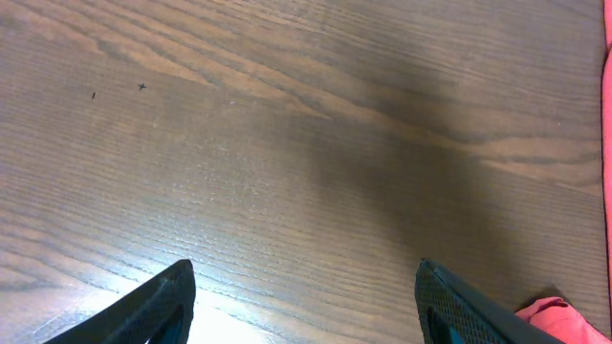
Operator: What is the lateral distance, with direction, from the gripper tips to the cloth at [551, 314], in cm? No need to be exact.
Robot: right: 20
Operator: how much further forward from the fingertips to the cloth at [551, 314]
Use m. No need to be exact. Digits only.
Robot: 0.11
